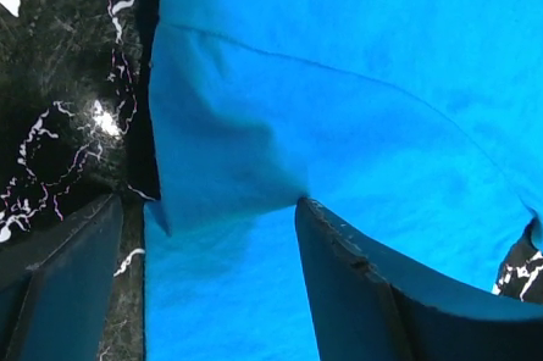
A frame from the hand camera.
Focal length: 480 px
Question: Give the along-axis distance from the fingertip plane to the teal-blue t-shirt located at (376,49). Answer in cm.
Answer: 5.4 cm.

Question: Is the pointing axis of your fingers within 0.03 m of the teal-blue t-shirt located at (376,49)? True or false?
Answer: False.

